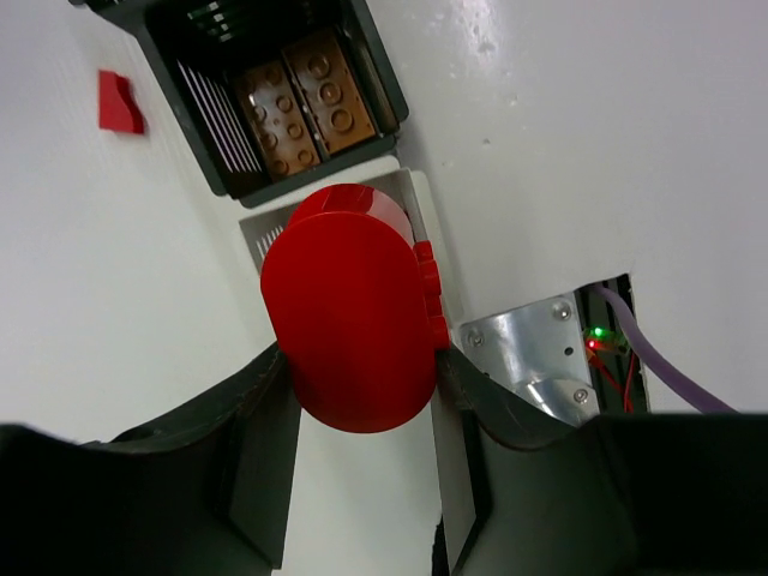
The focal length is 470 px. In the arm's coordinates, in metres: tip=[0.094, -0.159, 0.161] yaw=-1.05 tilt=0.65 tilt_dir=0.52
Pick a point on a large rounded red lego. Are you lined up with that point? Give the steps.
Large rounded red lego: at (348, 318)
Spot straight below the gripper: (367, 347)
Offset right in the image ≈ -0.003 m
Offset up in the image ≈ 0.017 m
Image right, in the arm's axes = (cos(yaw), sin(yaw)) = (cos(-1.05), sin(-1.05)) = (0.498, -0.867)
Image up, in the arm's axes = (-sin(yaw), cos(yaw)) = (0.867, 0.498)
Move = offset right · image right + offset up · image up = -0.003 · (0.498, -0.867) + 0.017 · (0.867, 0.498) = (0.013, 0.011) m
New position = tip + move = (0.094, -0.159) + (0.013, 0.011) = (0.107, -0.148) m
Distance to move = √(0.013² + 0.011²) = 0.017 m
Lined up (within 0.02 m)? 0.017 < 0.02, so yes
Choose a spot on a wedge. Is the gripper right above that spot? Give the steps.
Wedge: at (118, 102)
Spot straight below the gripper: (367, 347)
Offset right in the image ≈ -0.144 m
Offset up in the image ≈ 0.097 m
Image right, in the arm's axes = (cos(yaw), sin(yaw)) = (cos(-1.05), sin(-1.05)) = (0.498, -0.867)
Image up, in the arm's axes = (-sin(yaw), cos(yaw)) = (0.867, 0.498)
Move = offset right · image right + offset up · image up = -0.144 · (0.498, -0.867) + 0.097 · (0.867, 0.498) = (0.012, 0.173) m
New position = tip + move = (0.094, -0.159) + (0.012, 0.173) = (0.106, 0.014) m
Distance to move = √(0.012² + 0.173²) = 0.173 m
Lined up (within 0.02 m)? 0.173 ≥ 0.02, so no
